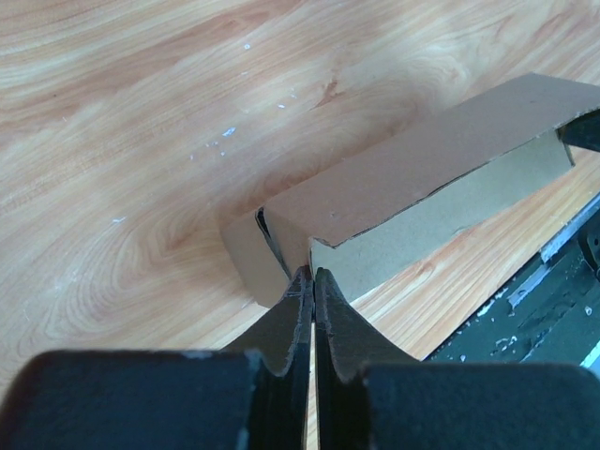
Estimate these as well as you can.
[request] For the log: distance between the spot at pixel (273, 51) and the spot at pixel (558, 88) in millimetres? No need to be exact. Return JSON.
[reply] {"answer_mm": 163}
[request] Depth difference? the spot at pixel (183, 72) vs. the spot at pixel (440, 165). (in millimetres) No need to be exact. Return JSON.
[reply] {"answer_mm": 51}
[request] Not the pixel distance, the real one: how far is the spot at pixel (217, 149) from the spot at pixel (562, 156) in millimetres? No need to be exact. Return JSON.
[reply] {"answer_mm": 198}
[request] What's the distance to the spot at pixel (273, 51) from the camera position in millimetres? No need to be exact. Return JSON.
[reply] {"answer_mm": 254}
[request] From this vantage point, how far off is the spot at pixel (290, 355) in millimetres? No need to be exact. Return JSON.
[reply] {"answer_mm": 74}
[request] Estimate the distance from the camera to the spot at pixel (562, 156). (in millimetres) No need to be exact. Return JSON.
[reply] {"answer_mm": 220}
